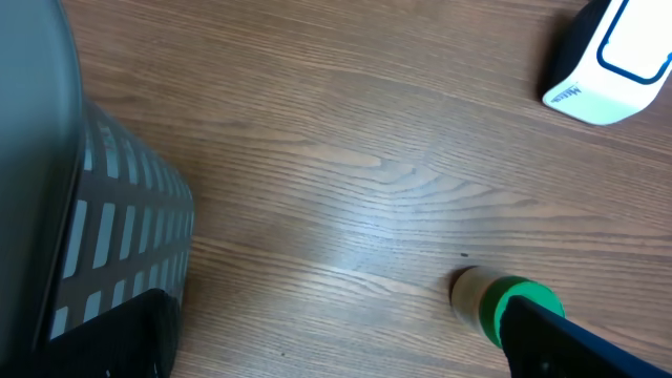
Prompt: Which lies at a shorter distance from the camera: point (153,322) or point (411,209)?
Response: point (153,322)

Prompt: Would point (562,109) be more than 0.2 m from the camera in this shot?
Response: yes

Prompt: I'd like the distance from the camera to point (195,57). Answer in m.
Response: 0.36 m

